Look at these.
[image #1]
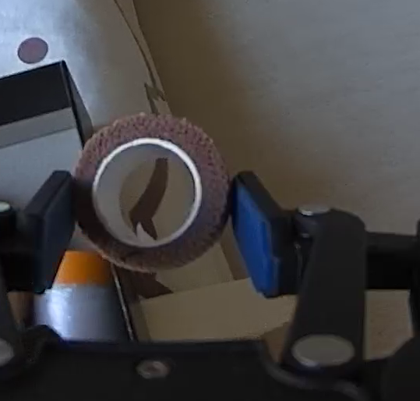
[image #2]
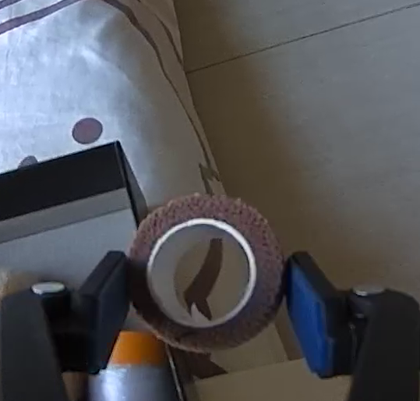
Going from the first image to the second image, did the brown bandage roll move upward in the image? no
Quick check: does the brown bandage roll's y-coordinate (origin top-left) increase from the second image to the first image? no
